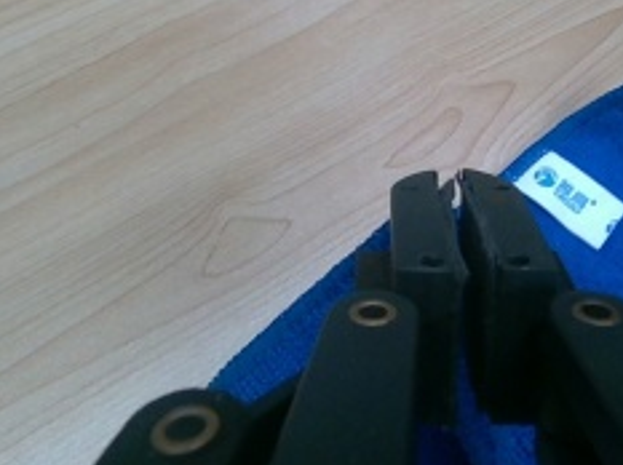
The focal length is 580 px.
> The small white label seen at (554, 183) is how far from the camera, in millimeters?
Approximately 203 mm.
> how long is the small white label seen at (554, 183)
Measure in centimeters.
About 3.4 cm, I think.
